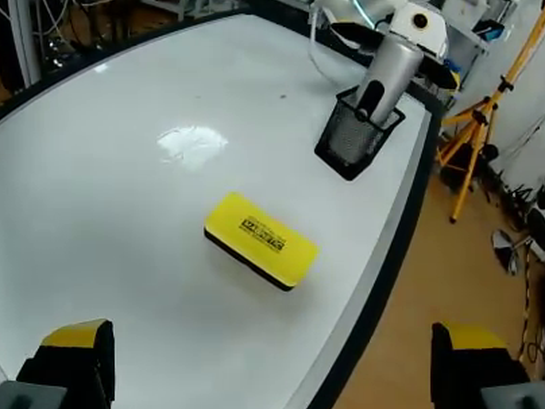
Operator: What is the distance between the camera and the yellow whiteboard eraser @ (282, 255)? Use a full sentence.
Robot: Relative to the camera, the yellow whiteboard eraser @ (282, 255) sits at a depth of 263 millimetres.
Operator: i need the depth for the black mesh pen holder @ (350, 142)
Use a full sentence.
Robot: Looking through the camera, the black mesh pen holder @ (350, 142) is about 347 millimetres away.
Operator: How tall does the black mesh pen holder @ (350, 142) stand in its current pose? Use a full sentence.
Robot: In this pose, the height of the black mesh pen holder @ (350, 142) is 84 millimetres.
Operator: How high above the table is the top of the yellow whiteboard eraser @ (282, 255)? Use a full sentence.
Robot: Measured up from the table, the highest point of the yellow whiteboard eraser @ (282, 255) is at 28 millimetres.
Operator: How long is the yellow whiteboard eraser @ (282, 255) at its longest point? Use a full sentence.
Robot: The longest side of the yellow whiteboard eraser @ (282, 255) is approximately 108 millimetres.
